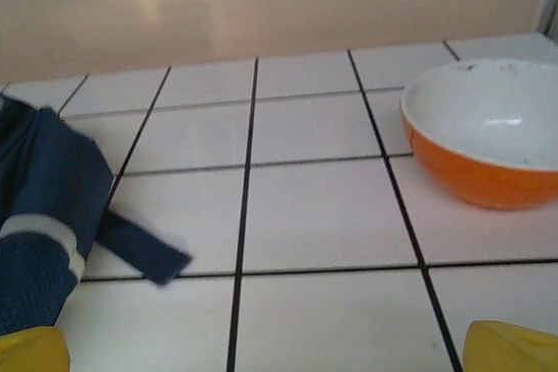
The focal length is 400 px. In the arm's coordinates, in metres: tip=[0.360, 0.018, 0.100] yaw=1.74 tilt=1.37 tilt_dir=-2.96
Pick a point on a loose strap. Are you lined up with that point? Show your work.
Loose strap: at (142, 247)
Going straight down, the gripper lands: below the picture
Error right in the picture ~ -0.080 m
Error up in the picture ~ 0.122 m
Picture right, in the arm's axes = (cos(yaw), sin(yaw)) = (cos(1.74), sin(1.74)) = (-0.168, 0.986)
Picture up, in the arm's axes = (-sin(yaw), cos(yaw)) = (-0.986, -0.168)
Move = error right * picture right + error up * picture up = -0.080 * (-0.168, 0.986) + 0.122 * (-0.986, -0.168) = (-0.107, -0.099) m
Goal = tip + move = (0.360, 0.018) + (-0.107, -0.099) = (0.253, -0.081) m
Length of the move = sqrt((-0.107)**2 + (-0.099)**2) = 0.146 m
Lined up (within 0.02 m)? 0.146 >= 0.02, so no
